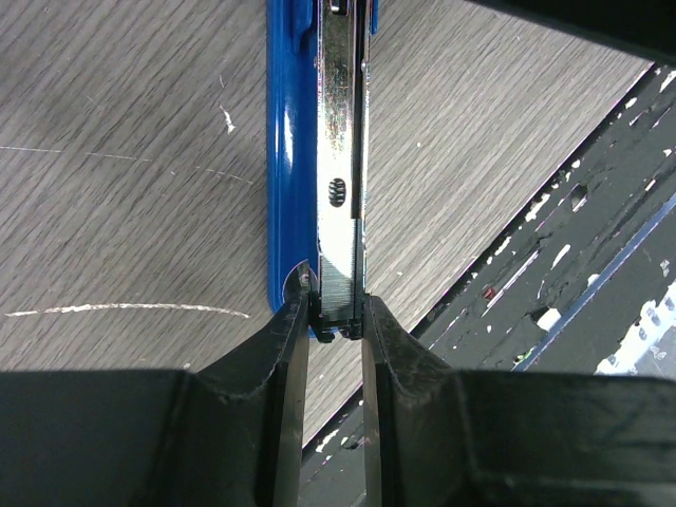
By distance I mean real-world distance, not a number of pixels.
Distance (the spot at x=306, y=333, the spot at x=233, y=225) - 6.2 centimeters
the spot at x=541, y=74/the spot at x=334, y=258 closer to camera - The spot at x=334, y=258
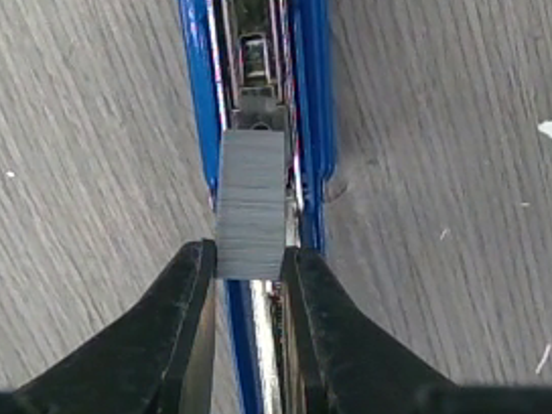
Distance (the spot at x=398, y=352, the spot at x=31, y=256) - 13.9 centimeters
the spot at x=398, y=352/the spot at x=19, y=260 closer to camera - The spot at x=398, y=352
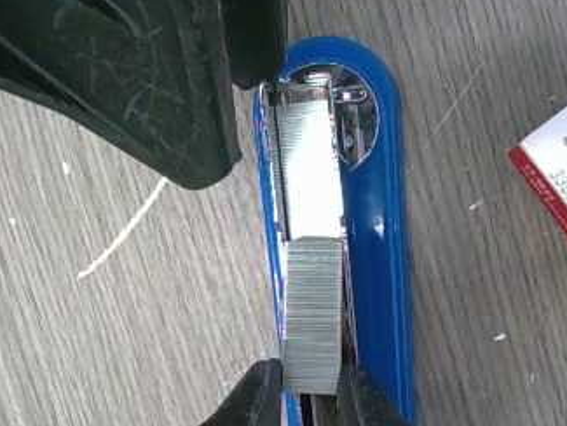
Distance (the spot at x=430, y=285, the spot at x=499, y=154) - 3.7 centimeters
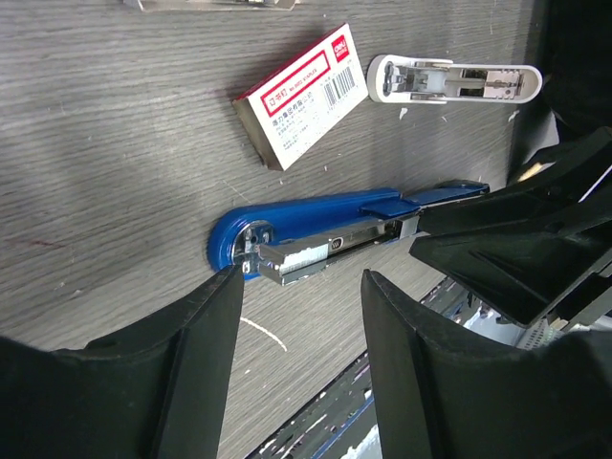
Distance (the spot at x=260, y=17, the spot at x=20, y=188) - 11.5 centimeters
